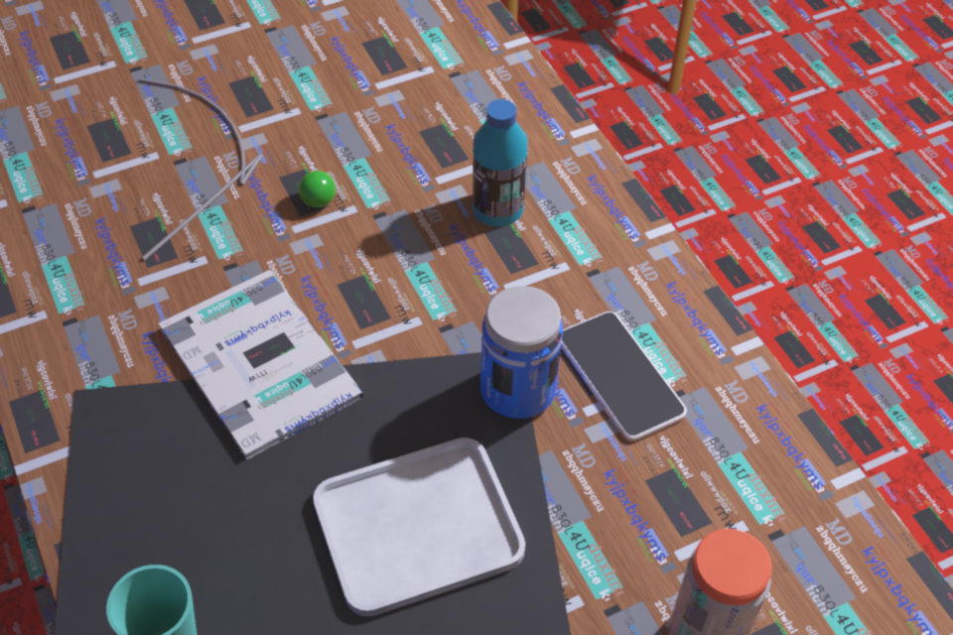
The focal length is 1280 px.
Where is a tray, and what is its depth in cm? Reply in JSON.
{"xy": [417, 526], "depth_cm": 115.1}
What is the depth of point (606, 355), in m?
1.266
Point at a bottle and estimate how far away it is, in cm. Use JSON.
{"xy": [499, 166], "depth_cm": 130.6}
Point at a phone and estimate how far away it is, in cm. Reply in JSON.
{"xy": [621, 376], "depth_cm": 125.1}
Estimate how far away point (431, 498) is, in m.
1.168
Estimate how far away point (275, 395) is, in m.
1.227
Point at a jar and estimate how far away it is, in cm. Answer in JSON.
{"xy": [723, 585], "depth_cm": 97.4}
